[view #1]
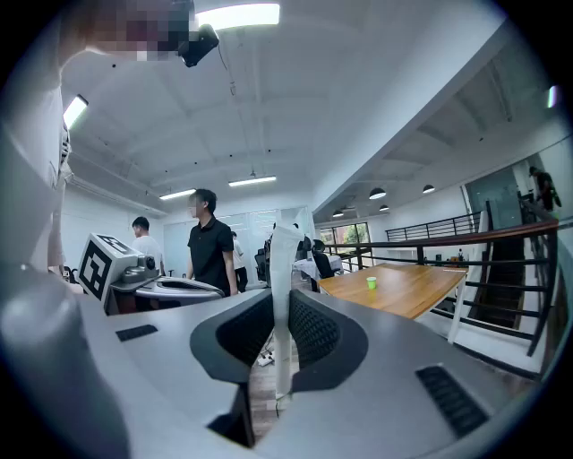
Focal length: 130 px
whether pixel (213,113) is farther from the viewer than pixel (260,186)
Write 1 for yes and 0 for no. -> 0
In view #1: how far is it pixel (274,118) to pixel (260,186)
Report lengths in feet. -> 7.7 feet
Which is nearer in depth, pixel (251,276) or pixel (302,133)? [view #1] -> pixel (302,133)
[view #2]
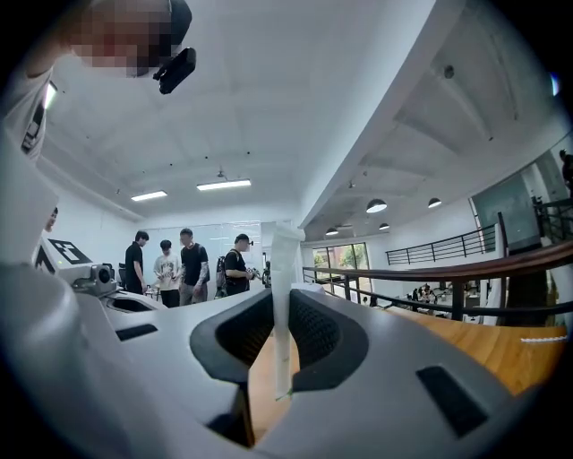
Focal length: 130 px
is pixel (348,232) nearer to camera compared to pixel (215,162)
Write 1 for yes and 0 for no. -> 0
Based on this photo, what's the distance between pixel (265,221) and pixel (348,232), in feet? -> 13.5 feet
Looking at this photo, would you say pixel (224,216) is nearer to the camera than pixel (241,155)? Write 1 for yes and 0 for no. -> 0
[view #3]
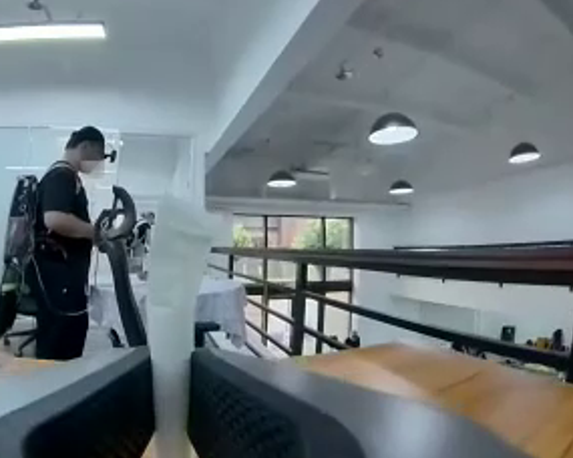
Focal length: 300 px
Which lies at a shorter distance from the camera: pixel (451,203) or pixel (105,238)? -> pixel (105,238)
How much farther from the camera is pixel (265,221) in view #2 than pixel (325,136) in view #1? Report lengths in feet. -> 3.6 feet
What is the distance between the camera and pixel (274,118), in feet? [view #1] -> 8.1 feet
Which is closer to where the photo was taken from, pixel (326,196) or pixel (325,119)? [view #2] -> pixel (325,119)
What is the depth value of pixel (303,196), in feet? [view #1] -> 15.1 feet
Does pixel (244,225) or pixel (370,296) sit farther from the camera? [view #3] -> pixel (370,296)
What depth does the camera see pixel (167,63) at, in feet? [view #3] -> 10.9 feet
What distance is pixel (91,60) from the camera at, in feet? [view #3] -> 9.5 feet
